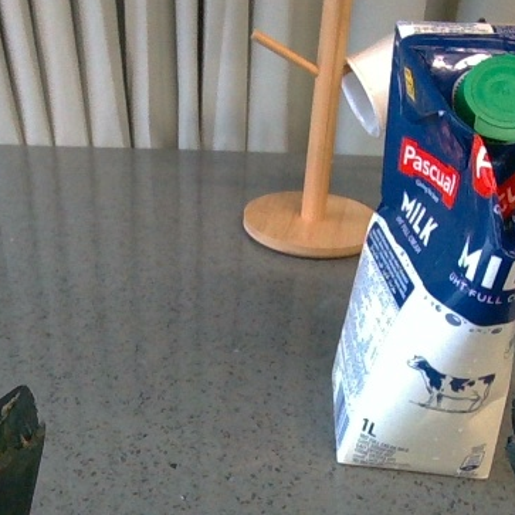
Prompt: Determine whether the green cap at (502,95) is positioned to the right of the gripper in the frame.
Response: yes

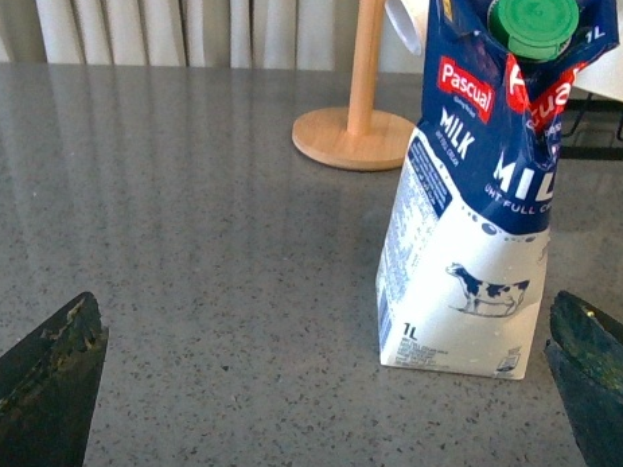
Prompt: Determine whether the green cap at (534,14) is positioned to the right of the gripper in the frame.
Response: yes

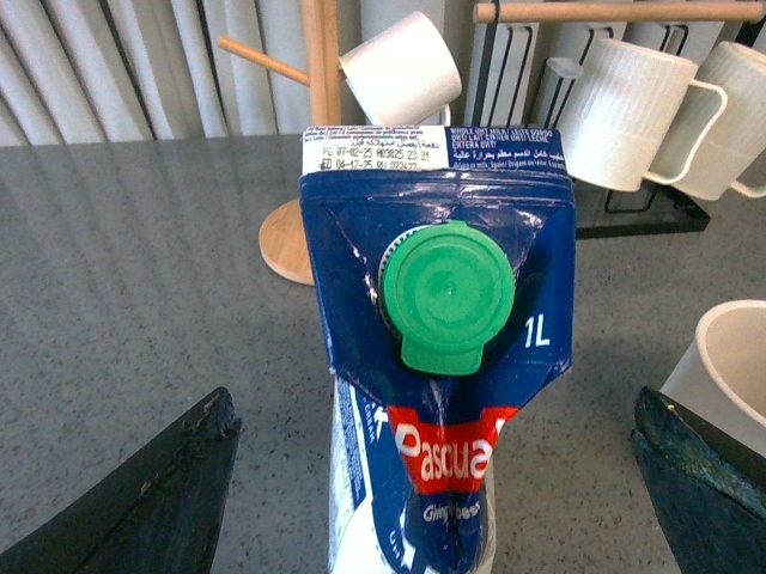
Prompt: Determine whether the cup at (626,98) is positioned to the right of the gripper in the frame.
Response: yes

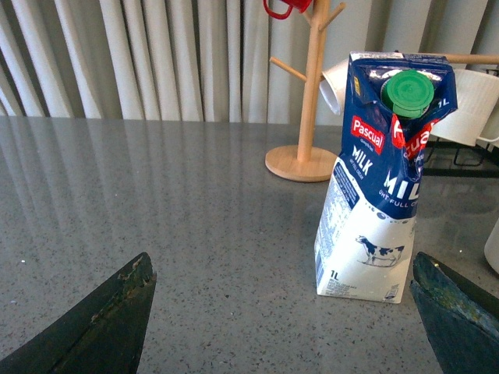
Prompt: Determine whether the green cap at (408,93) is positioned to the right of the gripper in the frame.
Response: yes

